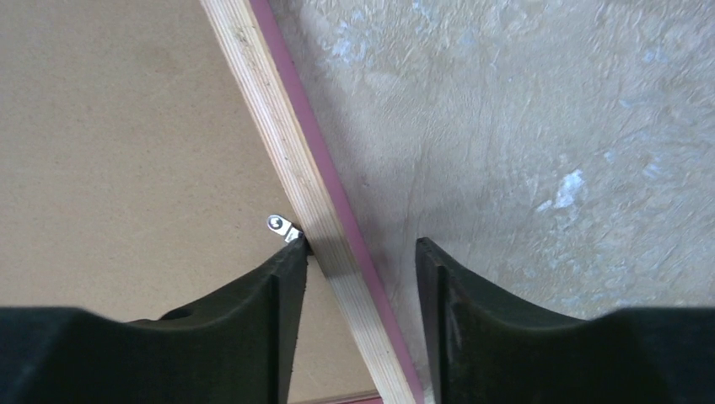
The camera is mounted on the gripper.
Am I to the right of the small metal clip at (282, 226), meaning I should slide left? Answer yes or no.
yes
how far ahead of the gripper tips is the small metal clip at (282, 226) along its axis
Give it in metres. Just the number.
0.012
